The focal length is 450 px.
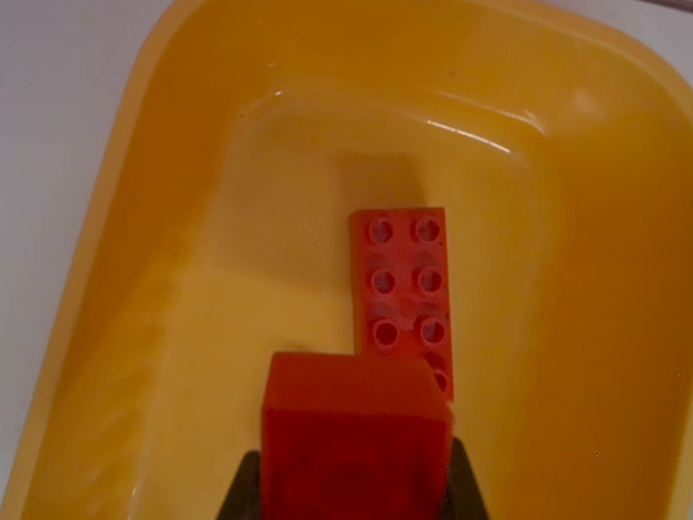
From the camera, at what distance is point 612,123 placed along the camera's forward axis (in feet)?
0.471

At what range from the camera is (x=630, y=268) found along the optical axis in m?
0.154

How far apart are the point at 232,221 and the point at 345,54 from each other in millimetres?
72

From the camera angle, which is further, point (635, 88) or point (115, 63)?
point (115, 63)

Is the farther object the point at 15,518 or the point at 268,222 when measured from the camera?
the point at 268,222

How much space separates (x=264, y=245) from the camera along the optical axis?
17.5 cm

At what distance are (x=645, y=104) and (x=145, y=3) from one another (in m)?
0.178

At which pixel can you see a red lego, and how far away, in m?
(351, 409), 0.078 m

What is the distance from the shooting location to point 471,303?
0.609ft

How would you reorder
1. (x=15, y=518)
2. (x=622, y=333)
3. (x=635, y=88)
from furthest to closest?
(x=622, y=333), (x=635, y=88), (x=15, y=518)

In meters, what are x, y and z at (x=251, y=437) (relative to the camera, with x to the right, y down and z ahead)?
(-0.038, 0.063, 0.176)

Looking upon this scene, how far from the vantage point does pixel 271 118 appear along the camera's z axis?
6.72 inches

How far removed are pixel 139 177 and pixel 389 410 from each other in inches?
3.44

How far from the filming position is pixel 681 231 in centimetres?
13.8

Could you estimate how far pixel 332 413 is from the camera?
7.7cm

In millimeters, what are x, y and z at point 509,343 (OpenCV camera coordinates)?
(62, 30, 187)

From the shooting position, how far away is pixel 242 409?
0.175 meters

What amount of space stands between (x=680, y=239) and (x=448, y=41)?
0.278 ft
